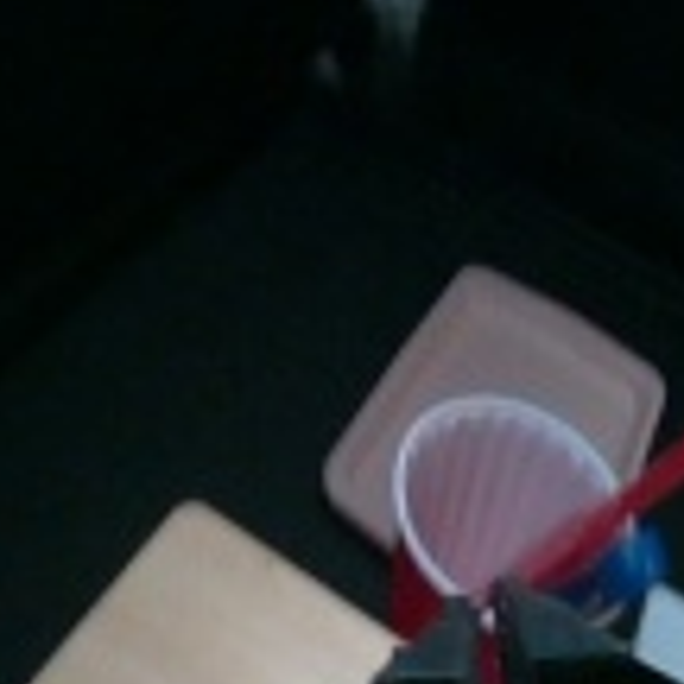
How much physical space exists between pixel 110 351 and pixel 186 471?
83 millimetres

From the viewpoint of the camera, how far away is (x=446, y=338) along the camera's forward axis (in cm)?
63.0

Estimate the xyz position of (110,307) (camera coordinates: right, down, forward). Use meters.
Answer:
(-0.130, -0.014, 0.593)

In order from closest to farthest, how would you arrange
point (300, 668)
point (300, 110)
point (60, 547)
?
point (300, 668) < point (60, 547) < point (300, 110)

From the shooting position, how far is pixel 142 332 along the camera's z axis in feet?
1.906

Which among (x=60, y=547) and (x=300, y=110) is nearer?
(x=60, y=547)

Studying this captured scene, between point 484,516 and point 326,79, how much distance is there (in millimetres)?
454

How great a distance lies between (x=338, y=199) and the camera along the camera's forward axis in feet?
2.325

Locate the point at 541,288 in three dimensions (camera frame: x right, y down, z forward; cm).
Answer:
(13.9, -2.8, 68.6)

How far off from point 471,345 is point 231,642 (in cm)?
35.0

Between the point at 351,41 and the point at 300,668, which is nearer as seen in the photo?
the point at 300,668

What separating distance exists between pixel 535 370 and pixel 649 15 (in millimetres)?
255

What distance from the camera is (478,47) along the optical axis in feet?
2.725

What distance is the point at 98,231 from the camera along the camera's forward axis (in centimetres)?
62.2

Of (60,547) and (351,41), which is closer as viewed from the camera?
(60,547)

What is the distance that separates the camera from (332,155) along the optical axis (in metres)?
0.745

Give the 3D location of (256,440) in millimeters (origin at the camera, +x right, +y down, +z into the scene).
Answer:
(-45, 40, 541)

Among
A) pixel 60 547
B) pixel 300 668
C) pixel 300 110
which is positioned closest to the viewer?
pixel 300 668

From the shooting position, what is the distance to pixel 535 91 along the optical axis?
0.810m

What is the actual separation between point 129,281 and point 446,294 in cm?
19.8

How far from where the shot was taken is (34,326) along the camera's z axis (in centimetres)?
56.6

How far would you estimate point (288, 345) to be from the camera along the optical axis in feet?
1.967

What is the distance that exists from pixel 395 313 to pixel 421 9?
285mm
